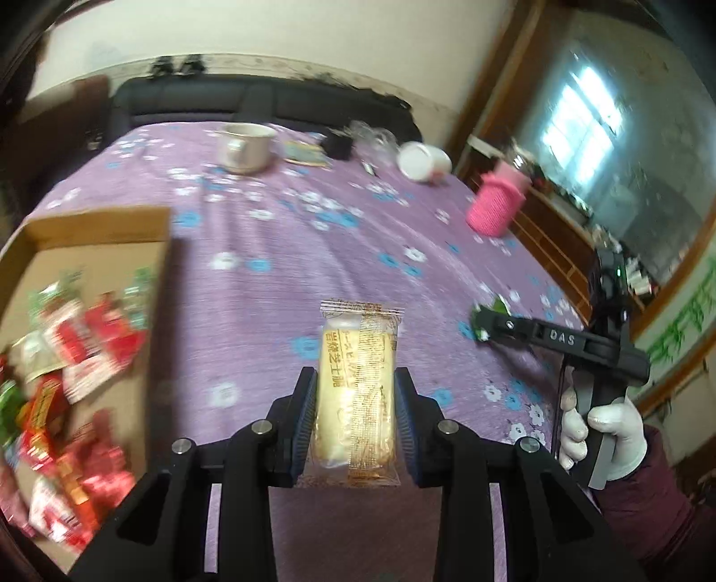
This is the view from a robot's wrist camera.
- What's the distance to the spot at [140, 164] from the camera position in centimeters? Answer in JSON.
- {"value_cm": 28.9}
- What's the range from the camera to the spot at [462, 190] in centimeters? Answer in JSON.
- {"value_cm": 61.4}
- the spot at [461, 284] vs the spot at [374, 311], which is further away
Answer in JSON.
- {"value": "spot at [461, 284]"}
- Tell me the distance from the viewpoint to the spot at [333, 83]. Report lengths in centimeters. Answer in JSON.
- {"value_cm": 118.3}
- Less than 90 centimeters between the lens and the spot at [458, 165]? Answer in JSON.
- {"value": false}
